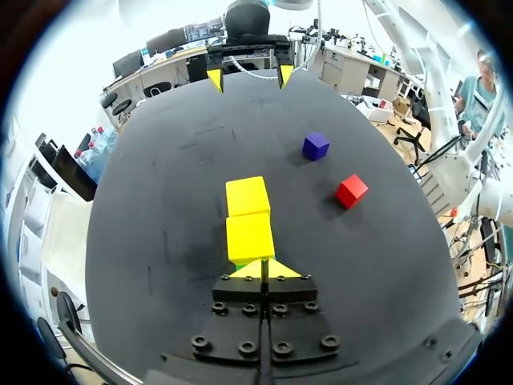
From the camera's view, which of right or left makes the statement 'the red cube @ (351, 190) lies to the ___ of the yellow cube @ (246, 194)' untrue?
Answer:
left
With a barrier placed midway between the red cube @ (351, 190) and the yellow cube @ (246, 194), which side of it in the image, left or right, would the arm reach to grab the red cube @ (351, 190)?
Answer:
right
Would `dist(the purple cube @ (316, 144)) > dist(the yellow cube @ (246, 194))` evaluate to true, with dist measured from the camera?
Answer:
yes
